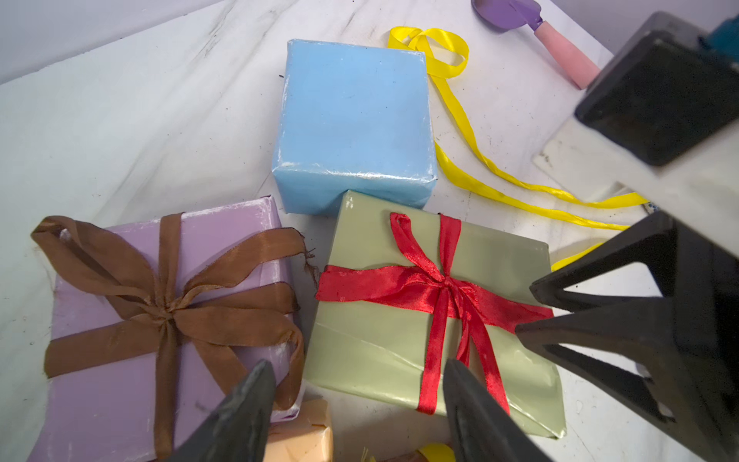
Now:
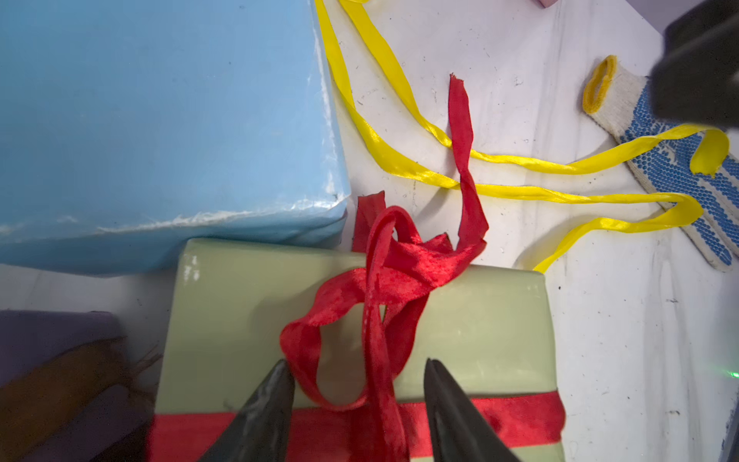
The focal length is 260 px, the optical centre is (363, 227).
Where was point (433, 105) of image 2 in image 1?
[488, 146]
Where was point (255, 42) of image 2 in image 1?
[399, 98]
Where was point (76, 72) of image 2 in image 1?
[323, 104]
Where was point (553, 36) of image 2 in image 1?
hidden
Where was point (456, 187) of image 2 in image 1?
[499, 200]
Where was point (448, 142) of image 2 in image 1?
[497, 171]
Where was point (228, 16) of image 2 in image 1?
[387, 85]
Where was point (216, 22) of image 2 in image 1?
[382, 88]
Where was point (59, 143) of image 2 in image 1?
[314, 133]
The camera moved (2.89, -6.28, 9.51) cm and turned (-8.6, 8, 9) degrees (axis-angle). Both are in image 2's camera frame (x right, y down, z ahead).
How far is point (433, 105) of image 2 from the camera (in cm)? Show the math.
Same point in image 1: (488, 146)
Lens distortion: small, but non-square pixels can throw off triangulation
Depth by eye ≈ 22.0 cm
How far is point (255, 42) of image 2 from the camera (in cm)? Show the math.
Same point in image 1: (399, 98)
Lens distortion: small, but non-square pixels can throw off triangulation
Depth by eye ≈ 11.4 cm
